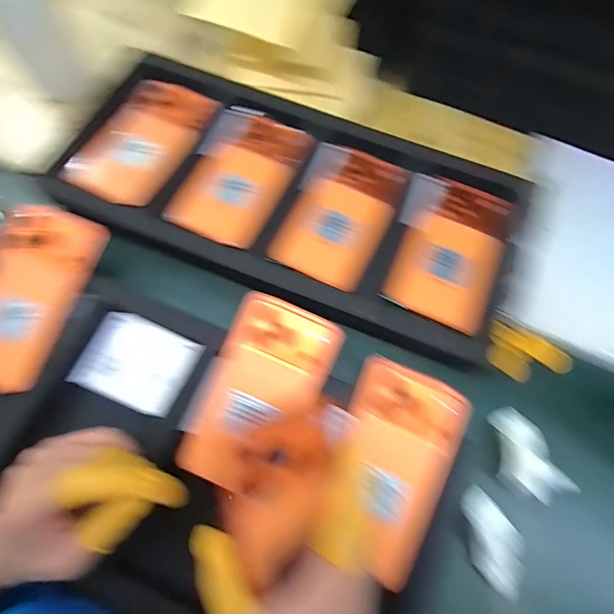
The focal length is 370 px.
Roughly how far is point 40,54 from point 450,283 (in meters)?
0.784

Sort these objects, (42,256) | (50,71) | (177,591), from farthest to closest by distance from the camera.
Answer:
(50,71) → (42,256) → (177,591)

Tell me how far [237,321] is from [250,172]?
18.4cm

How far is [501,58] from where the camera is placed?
0.376 metres

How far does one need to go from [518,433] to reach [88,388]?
0.399 metres

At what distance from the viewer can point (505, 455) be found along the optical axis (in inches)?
13.35

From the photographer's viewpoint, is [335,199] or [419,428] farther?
[335,199]

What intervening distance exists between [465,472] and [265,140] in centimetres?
40.1

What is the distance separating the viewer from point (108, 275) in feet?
1.208

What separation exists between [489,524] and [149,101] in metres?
0.570

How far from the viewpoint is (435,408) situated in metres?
0.313

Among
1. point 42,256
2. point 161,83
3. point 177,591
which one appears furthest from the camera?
point 161,83

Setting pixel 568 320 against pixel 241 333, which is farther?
pixel 568 320

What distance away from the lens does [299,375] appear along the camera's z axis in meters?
0.326

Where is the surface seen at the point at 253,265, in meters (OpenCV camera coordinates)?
(-0.052, -0.040, 0.362)

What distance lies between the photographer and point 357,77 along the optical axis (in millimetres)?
453

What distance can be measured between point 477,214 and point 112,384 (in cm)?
40.4

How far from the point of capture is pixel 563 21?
1.127ft

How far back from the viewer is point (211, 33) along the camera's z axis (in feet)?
1.562

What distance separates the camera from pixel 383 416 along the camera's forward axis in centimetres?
31.8

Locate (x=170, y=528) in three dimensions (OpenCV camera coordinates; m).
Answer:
(-0.110, 0.178, 0.300)

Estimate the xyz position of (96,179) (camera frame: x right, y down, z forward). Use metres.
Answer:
(-0.227, -0.138, 0.403)

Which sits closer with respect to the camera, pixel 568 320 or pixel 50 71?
pixel 568 320
